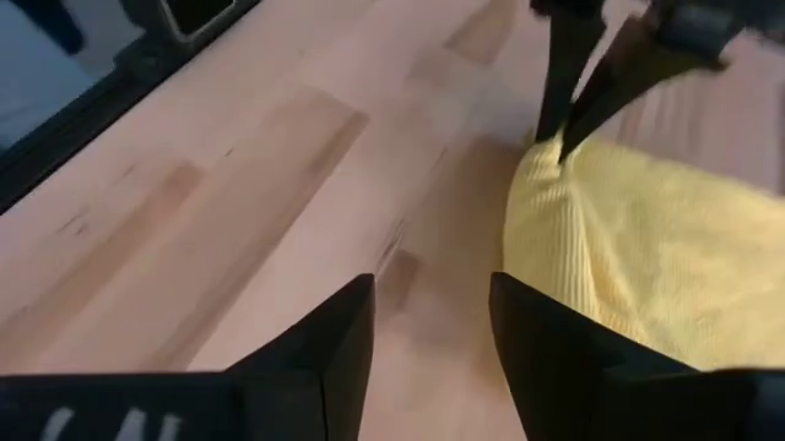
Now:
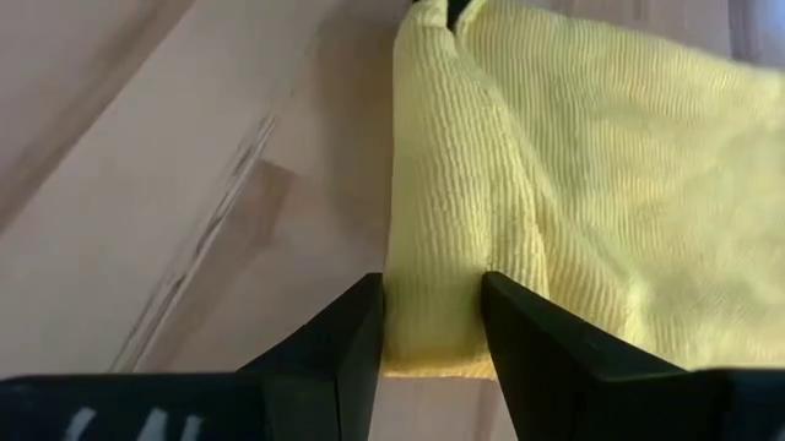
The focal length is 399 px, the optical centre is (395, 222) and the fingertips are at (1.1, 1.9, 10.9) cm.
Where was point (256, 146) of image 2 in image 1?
[397, 239]
